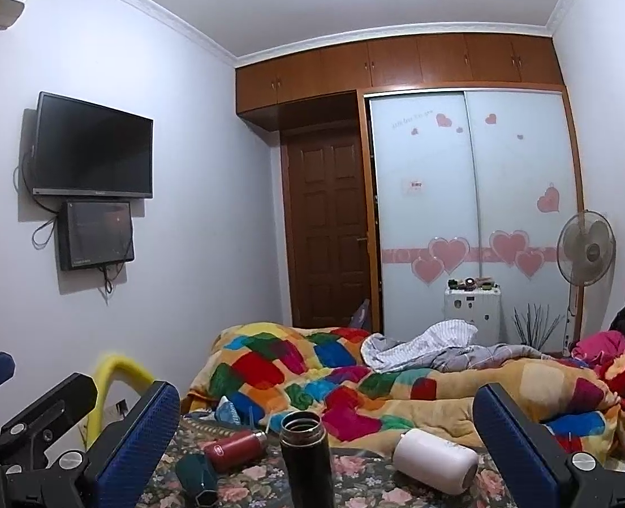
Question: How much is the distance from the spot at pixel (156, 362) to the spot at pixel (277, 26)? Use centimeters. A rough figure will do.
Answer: 234

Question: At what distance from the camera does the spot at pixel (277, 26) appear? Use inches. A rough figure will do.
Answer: 84

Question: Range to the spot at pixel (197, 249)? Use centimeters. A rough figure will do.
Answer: 216

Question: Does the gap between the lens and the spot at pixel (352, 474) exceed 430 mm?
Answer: yep

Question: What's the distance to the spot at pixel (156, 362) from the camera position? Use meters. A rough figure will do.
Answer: 1.71

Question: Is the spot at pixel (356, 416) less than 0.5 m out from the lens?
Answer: nope

